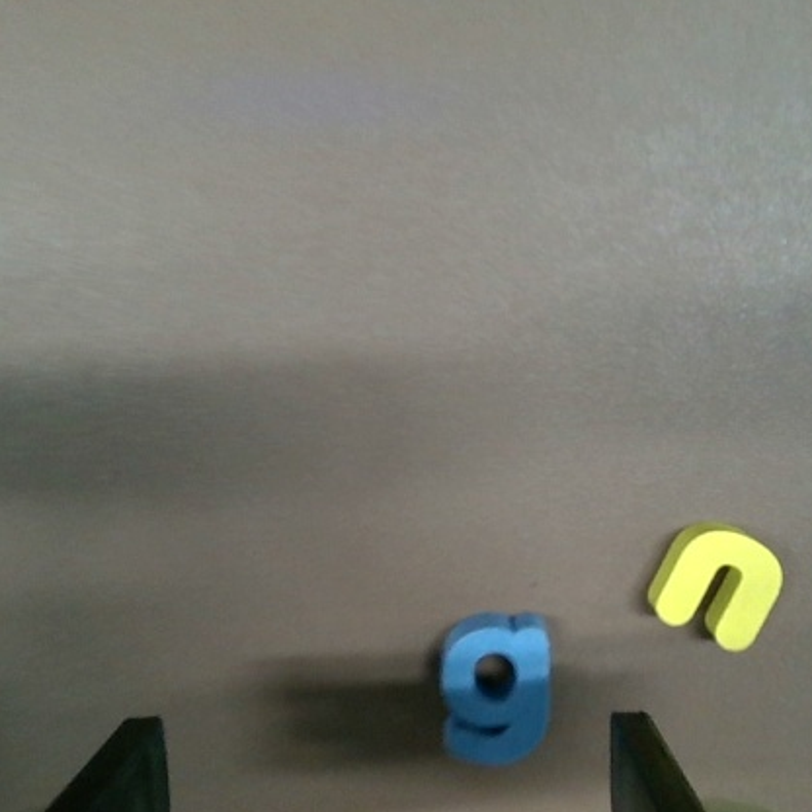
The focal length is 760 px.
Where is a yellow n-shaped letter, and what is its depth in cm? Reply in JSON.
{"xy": [711, 545], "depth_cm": 16.0}
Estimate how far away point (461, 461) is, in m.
0.164
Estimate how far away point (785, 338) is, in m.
0.159
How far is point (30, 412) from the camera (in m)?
0.164
